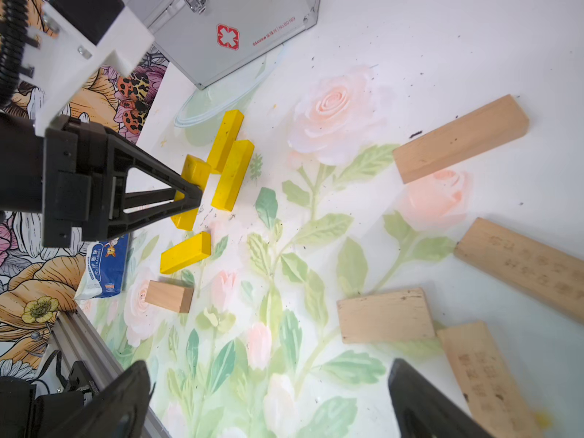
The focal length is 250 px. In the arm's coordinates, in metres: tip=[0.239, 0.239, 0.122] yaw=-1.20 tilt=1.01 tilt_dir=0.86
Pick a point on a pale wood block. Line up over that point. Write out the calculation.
Pale wood block: pixel (499, 122)
Where the gripper would land: (364, 352)
Error right in the image: about 0.110 m
Error up in the image: about 0.136 m
Image right, in the arm's axes = (cos(yaw), sin(yaw)) = (cos(-1.20), sin(-1.20)) = (0.362, -0.932)
Image up, in the arm's axes = (-sin(yaw), cos(yaw)) = (0.932, 0.362)
Move = error right * image right + error up * image up = 0.110 * (0.362, -0.932) + 0.136 * (0.932, 0.362) = (0.167, -0.053) m
Goal = tip + move = (0.239, 0.239) + (0.167, -0.053) = (0.406, 0.186) m
Length of the move = sqrt(0.167^2 + (-0.053)^2) = 0.175 m
Lined up before moving (within 0.02 m)? 0.175 >= 0.02, so no
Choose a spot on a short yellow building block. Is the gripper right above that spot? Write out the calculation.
Short yellow building block: pixel (190, 251)
Where the gripper would land: (364, 352)
Error right in the image: about -0.204 m
Error up in the image: about 0.104 m
Image right, in the arm's axes = (cos(yaw), sin(yaw)) = (cos(-1.20), sin(-1.20)) = (0.362, -0.932)
Image up, in the arm's axes = (-sin(yaw), cos(yaw)) = (0.932, 0.362)
Move = error right * image right + error up * image up = -0.204 * (0.362, -0.932) + 0.104 * (0.932, 0.362) = (0.023, 0.228) m
Goal = tip + move = (0.239, 0.239) + (0.023, 0.228) = (0.262, 0.467) m
Length of the move = sqrt(0.023^2 + 0.228^2) = 0.229 m
Lined up (within 0.02 m)? 0.229 >= 0.02, so no
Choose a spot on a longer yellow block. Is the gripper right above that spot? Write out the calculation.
Longer yellow block: pixel (231, 122)
Where the gripper would land: (364, 352)
Error right in the image: about -0.145 m
Error up in the image: about 0.274 m
Image right, in the arm's axes = (cos(yaw), sin(yaw)) = (cos(-1.20), sin(-1.20)) = (0.362, -0.932)
Image up, in the arm's axes = (-sin(yaw), cos(yaw)) = (0.932, 0.362)
Move = error right * image right + error up * image up = -0.145 * (0.362, -0.932) + 0.274 * (0.932, 0.362) = (0.203, 0.234) m
Goal = tip + move = (0.239, 0.239) + (0.203, 0.234) = (0.442, 0.473) m
Length of the move = sqrt(0.203^2 + 0.234^2) = 0.310 m
Lined up (within 0.02 m)? 0.310 >= 0.02, so no
